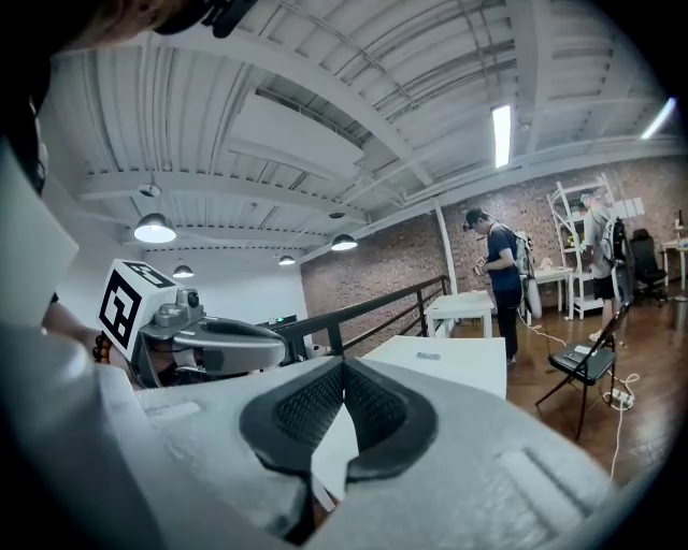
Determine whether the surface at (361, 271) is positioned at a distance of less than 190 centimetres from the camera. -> no
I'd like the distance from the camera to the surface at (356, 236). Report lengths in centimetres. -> 435.9 centimetres
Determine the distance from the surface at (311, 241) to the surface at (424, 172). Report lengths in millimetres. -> 3547 millimetres
